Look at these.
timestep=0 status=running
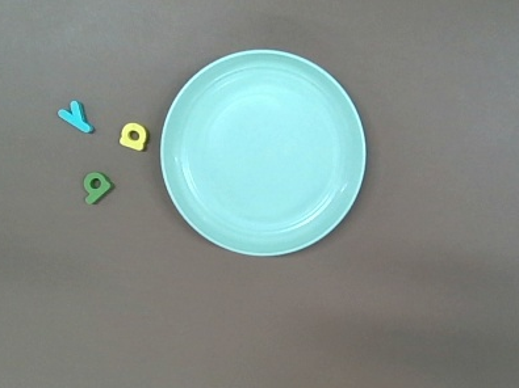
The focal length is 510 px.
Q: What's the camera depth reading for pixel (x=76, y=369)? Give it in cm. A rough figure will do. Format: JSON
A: {"answer_cm": 57}
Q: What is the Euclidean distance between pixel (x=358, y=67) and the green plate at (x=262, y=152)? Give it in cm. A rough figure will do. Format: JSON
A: {"answer_cm": 13}
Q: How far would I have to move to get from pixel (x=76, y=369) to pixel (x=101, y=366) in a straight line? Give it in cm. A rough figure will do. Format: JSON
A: {"answer_cm": 3}
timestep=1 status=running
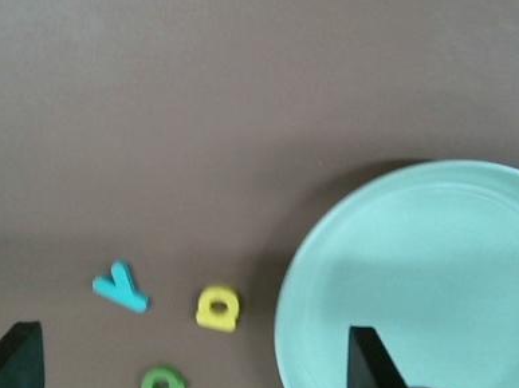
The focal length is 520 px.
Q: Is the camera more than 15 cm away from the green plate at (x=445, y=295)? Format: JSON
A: {"answer": true}
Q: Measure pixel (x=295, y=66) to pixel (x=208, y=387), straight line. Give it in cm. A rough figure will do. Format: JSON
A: {"answer_cm": 21}
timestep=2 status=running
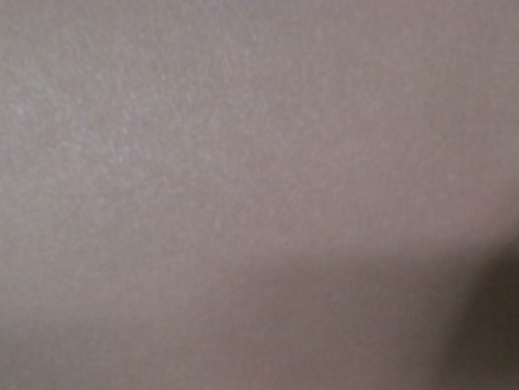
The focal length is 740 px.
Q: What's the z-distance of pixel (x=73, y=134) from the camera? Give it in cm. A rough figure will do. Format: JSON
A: {"answer_cm": 17}
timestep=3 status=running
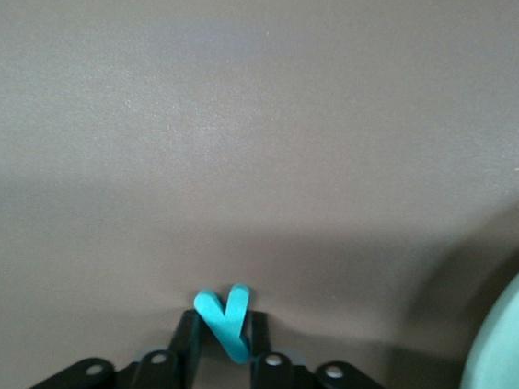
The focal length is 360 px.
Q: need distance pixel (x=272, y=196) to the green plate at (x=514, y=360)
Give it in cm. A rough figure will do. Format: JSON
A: {"answer_cm": 12}
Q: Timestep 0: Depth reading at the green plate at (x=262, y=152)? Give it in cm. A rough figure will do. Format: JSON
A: {"answer_cm": 52}
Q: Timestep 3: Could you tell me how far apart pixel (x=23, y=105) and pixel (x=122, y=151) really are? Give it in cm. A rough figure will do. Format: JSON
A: {"answer_cm": 5}
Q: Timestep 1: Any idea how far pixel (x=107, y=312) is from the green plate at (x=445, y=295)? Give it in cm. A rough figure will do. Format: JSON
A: {"answer_cm": 21}
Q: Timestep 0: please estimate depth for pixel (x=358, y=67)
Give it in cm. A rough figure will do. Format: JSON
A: {"answer_cm": 50}
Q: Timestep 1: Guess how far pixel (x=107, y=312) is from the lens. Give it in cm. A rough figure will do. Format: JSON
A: {"answer_cm": 33}
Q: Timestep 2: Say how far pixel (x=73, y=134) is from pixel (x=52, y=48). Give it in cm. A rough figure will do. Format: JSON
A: {"answer_cm": 2}
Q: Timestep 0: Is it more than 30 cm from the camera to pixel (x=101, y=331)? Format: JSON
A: {"answer": true}
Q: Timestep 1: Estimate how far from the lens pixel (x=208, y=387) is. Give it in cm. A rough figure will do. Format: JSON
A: {"answer_cm": 34}
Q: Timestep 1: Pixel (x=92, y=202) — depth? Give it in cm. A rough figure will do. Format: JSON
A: {"answer_cm": 31}
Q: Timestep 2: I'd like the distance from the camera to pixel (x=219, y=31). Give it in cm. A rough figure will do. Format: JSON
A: {"answer_cm": 16}
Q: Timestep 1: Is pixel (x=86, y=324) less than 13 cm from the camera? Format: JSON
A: {"answer": false}
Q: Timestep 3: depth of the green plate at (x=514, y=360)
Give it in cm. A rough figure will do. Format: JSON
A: {"answer_cm": 14}
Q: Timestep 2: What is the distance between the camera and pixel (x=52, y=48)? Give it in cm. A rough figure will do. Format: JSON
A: {"answer_cm": 17}
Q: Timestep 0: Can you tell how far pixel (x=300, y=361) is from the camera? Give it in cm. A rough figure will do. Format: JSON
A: {"answer_cm": 55}
